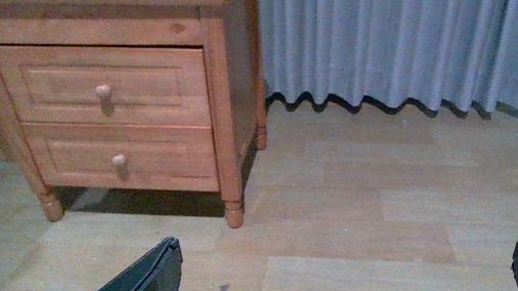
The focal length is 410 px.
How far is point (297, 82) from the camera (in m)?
1.27
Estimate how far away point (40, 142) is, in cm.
79.9
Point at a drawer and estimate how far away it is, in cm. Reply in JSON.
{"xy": [104, 85], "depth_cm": 73.5}
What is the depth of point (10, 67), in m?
0.72
